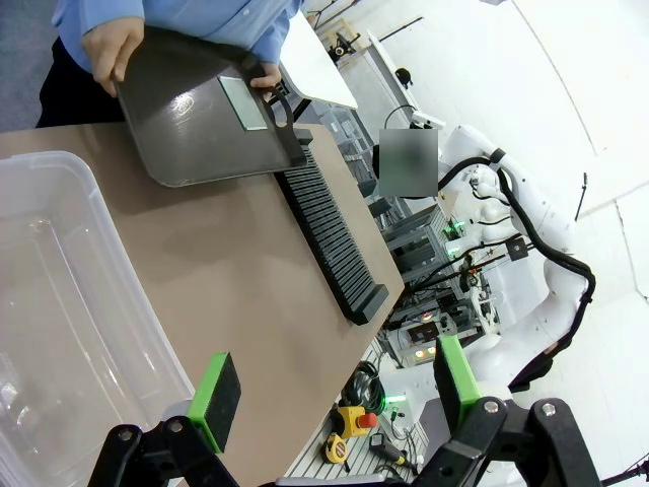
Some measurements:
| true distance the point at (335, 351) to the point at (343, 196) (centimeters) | 47.3 |
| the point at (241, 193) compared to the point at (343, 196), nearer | point at (241, 193) |
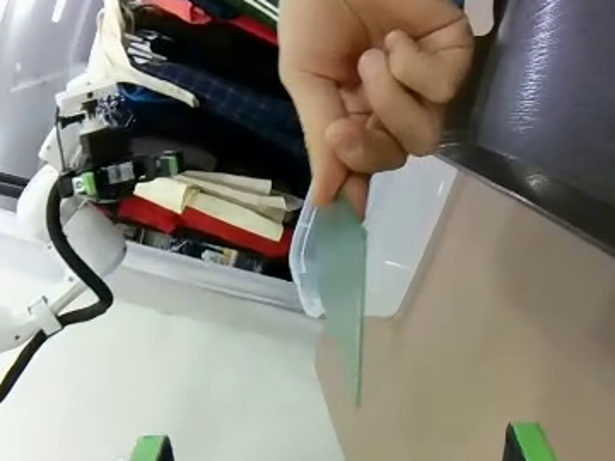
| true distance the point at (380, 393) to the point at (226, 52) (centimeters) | 131.1 |
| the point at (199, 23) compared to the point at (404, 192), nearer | point at (404, 192) |
